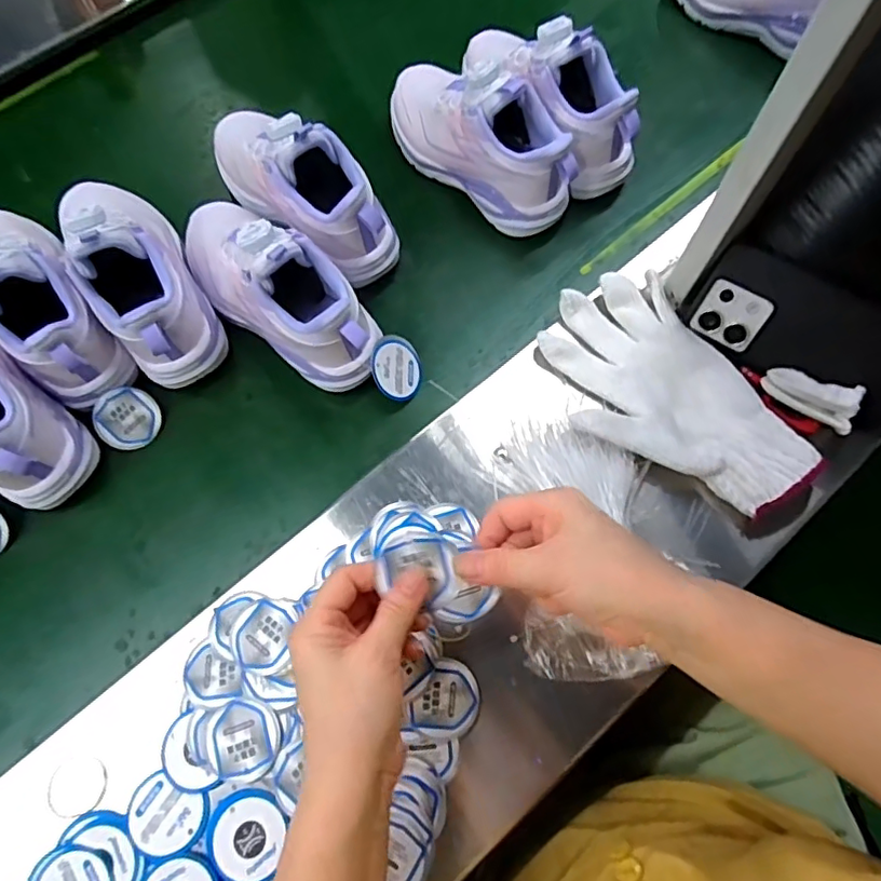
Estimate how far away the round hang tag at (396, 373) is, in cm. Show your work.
Edge pixels: (396, 335), (396, 402)
Real size parallel to the image plane ≈ 5.5 cm
Size in the image = 402 - 335 = 67 px
Focal length ≈ 600 px
Depth = focal length × real size / size in the image = 600 × 5.5 / 67 = 49.3 cm
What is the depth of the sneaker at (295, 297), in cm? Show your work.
Edge pixels: (189, 217), (372, 359)
Real size parallel to the image plane ≈ 18.4 cm
Size in the image = √((372 - 189)² + (359 - 217)²) = 232 px
Depth = focal length × real size / size in the image = 600 × 18.4 / 232 = 47.6 cm
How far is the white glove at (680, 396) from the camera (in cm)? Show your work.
Edge pixels: (561, 290), (764, 513)
Real size parallel to the image plane ≈ 22.7 cm
Size in the image = √((764 - 561)² + (513 - 290)²) = 302 px
Depth = focal length × real size / size in the image = 600 × 22.7 / 302 = 45.1 cm
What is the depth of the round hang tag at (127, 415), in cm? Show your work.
Edge pixels: (91, 419), (163, 419)
Real size parallel to the image plane ≈ 5.7 cm
Size in the image = 163 - 91 = 72 px
Depth = focal length × real size / size in the image = 600 × 5.7 / 72 = 47.5 cm
